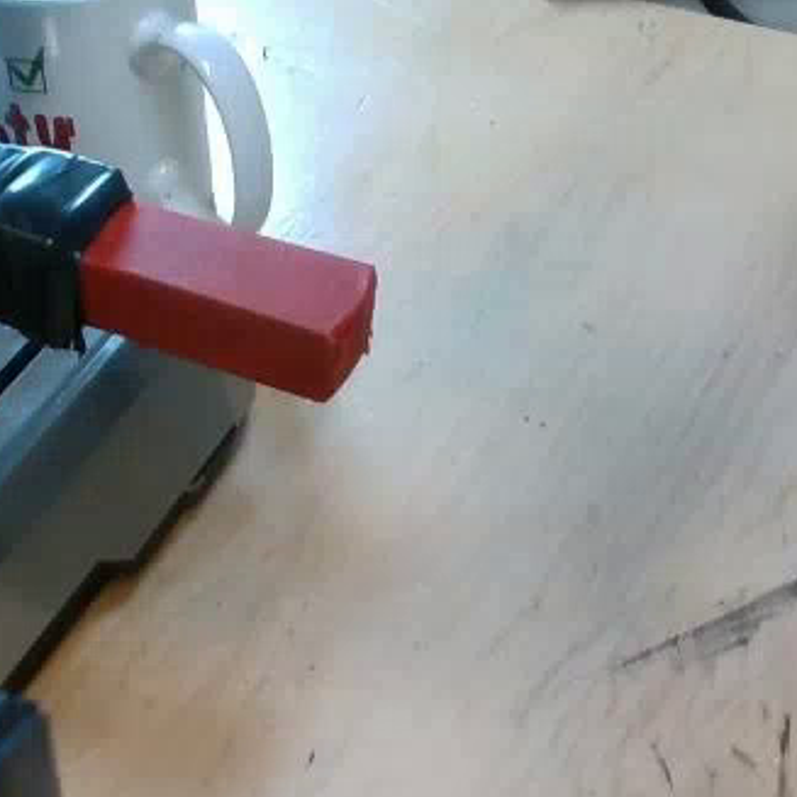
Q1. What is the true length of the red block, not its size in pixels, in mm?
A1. 49 millimeters

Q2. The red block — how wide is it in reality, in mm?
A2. 24 millimeters

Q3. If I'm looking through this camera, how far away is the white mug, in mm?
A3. 434 millimeters

